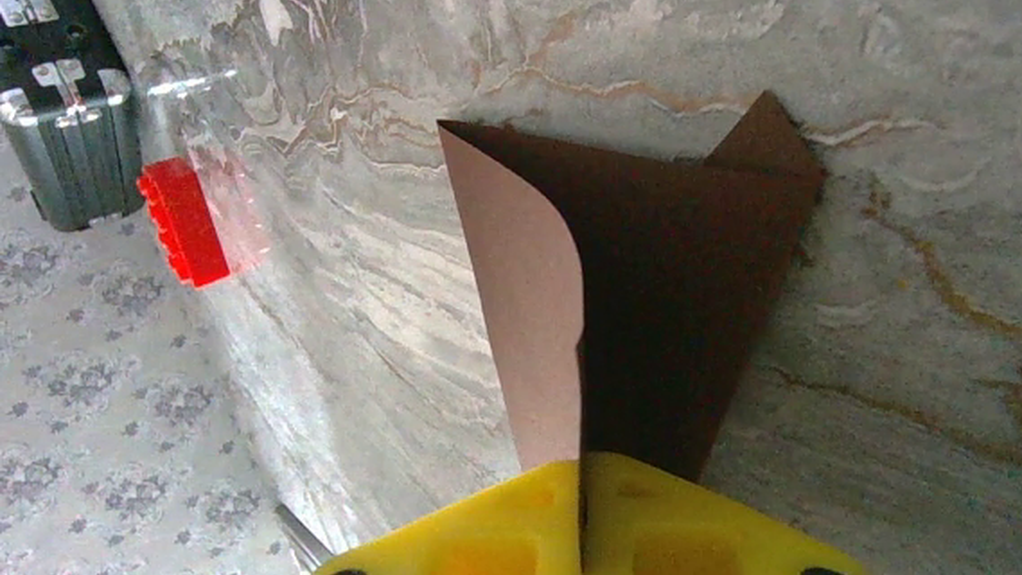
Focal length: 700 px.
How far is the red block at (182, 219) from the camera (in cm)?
36.9
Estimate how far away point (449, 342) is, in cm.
18.2
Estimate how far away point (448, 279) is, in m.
0.167
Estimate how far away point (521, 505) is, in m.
0.077
